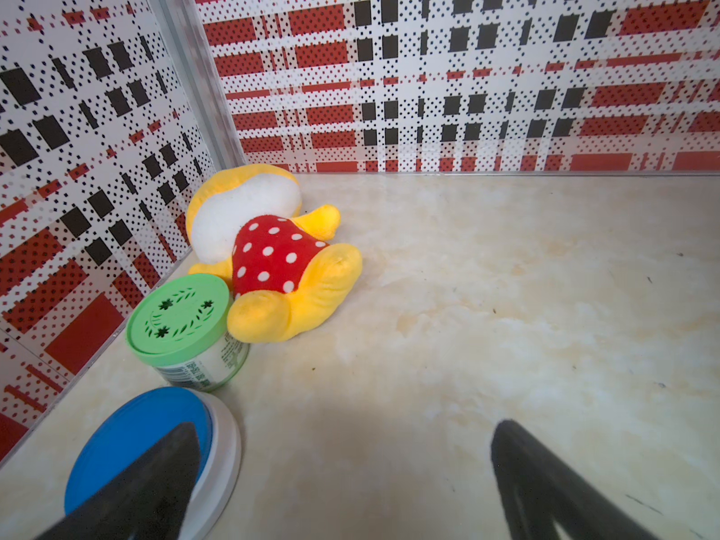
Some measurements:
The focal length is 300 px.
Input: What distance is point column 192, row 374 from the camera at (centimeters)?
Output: I'd estimate 19.7 cm.
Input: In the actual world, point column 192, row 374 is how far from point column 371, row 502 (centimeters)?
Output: It comes to 13.3 cm.
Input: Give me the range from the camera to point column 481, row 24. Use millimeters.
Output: 343 mm from the camera.
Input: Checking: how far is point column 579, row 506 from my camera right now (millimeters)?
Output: 66 mm or so.
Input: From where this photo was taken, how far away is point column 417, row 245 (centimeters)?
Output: Its depth is about 31.5 cm.
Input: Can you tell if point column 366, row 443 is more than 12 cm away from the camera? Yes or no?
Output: yes
